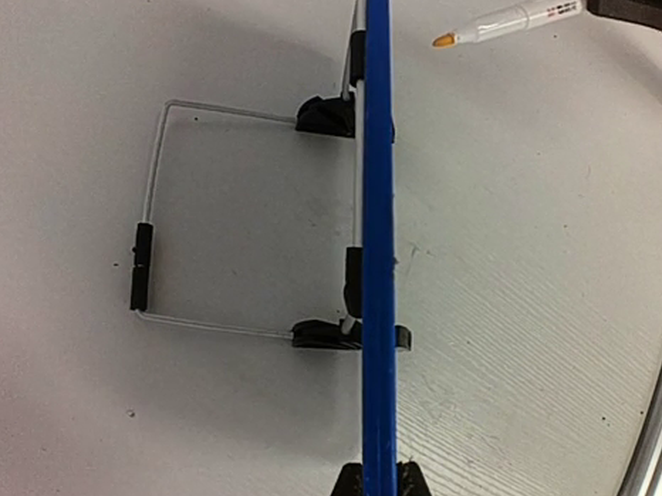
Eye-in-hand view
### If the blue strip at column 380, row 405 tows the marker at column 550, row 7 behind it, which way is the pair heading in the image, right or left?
Left.

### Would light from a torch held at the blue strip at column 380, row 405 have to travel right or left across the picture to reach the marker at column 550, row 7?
Right.

